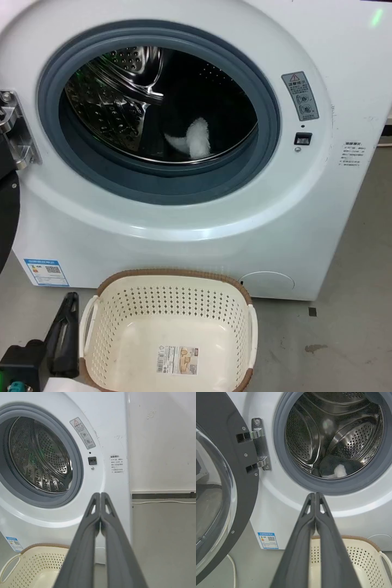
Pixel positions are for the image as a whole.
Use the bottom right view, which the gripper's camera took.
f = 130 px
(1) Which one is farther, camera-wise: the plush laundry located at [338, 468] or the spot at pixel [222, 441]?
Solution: the plush laundry located at [338, 468]
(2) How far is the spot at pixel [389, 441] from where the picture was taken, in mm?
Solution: 318 millimetres
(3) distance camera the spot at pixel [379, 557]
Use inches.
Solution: 15.8 inches
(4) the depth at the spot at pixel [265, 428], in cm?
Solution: 35.5 centimetres
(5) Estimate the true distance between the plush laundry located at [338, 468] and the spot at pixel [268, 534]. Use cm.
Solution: 41.0 centimetres
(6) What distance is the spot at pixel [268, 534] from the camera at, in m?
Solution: 0.559 metres
